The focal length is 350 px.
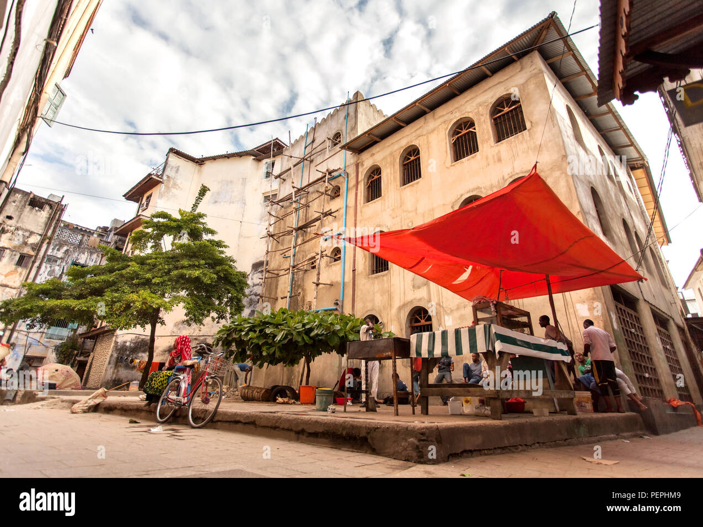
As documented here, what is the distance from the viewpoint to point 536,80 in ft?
32.3

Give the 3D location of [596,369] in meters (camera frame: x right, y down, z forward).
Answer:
(4.16, 1.79, 5.88)

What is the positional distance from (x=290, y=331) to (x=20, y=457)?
5.60 meters

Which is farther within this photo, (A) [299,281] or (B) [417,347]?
(A) [299,281]

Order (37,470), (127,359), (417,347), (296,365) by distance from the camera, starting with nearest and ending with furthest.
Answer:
(37,470) → (417,347) → (296,365) → (127,359)

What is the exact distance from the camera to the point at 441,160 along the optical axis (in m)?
11.7

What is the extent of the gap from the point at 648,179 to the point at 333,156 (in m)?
14.6

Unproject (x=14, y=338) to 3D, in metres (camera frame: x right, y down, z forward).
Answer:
(-23.11, 5.11, 23.57)

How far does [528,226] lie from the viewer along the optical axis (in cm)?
527

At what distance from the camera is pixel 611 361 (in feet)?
19.0

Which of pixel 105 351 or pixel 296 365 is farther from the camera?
pixel 105 351

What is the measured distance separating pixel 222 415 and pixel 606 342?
6.17 metres

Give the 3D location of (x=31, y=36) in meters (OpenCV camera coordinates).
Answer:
(-4.11, -2.93, 4.43)

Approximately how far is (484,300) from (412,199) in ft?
24.6

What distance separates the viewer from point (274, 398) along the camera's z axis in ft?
28.5

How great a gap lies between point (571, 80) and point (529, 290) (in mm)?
7683

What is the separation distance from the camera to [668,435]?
5989 mm

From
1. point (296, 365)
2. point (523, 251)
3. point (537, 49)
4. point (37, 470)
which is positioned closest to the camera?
point (37, 470)

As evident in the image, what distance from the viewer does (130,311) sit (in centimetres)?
1162

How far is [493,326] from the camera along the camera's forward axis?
3.96 meters

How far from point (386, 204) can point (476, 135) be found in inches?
152

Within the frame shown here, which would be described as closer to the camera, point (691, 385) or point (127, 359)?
point (691, 385)
